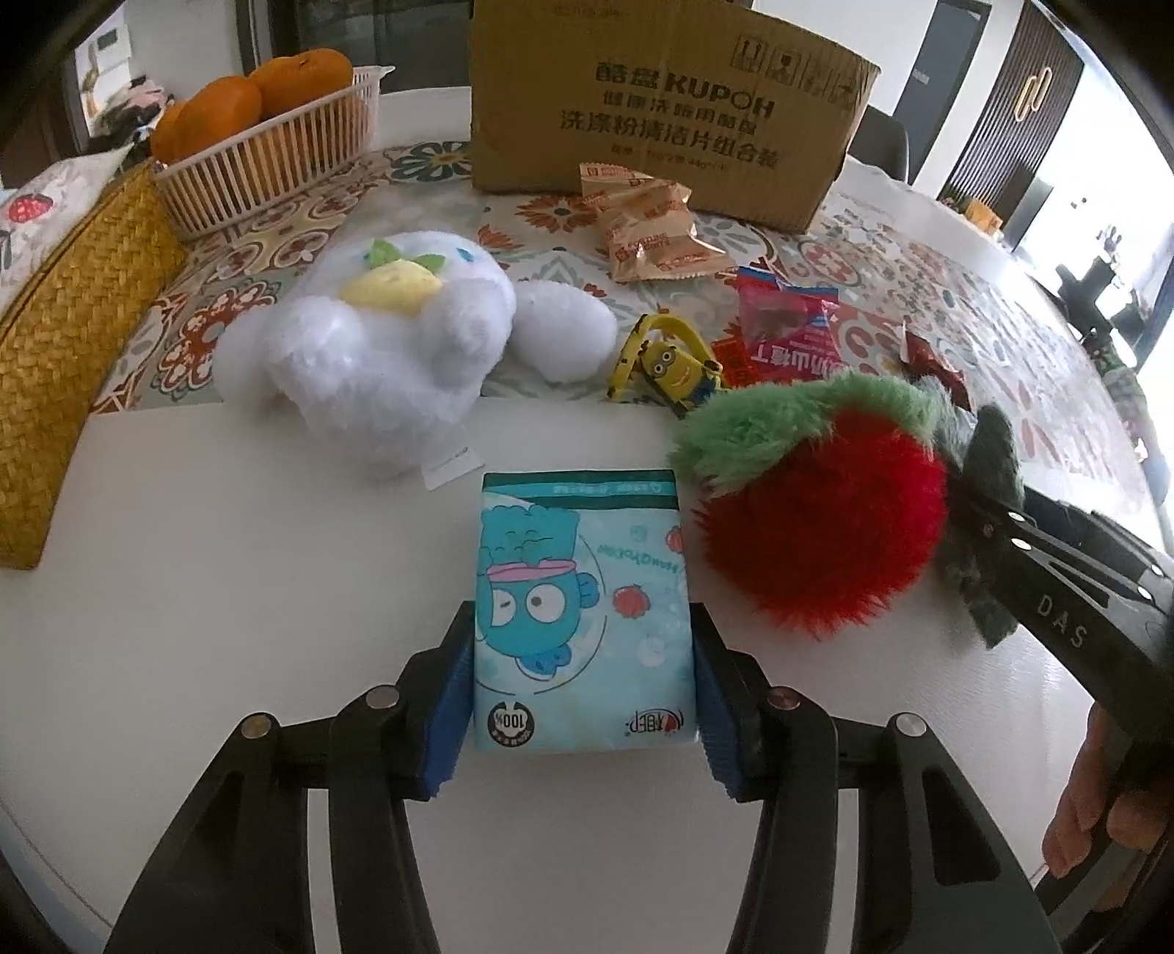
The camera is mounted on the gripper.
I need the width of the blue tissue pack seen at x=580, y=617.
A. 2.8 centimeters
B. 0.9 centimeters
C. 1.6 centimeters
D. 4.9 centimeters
D
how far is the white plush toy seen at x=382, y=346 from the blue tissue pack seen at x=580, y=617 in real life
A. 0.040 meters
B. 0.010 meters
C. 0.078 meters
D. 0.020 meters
C
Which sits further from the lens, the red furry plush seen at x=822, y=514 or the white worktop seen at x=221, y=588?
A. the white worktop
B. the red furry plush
A
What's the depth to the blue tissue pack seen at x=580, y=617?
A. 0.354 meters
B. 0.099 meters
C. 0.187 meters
B
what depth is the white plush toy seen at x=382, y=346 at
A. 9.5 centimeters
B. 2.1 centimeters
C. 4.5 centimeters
A
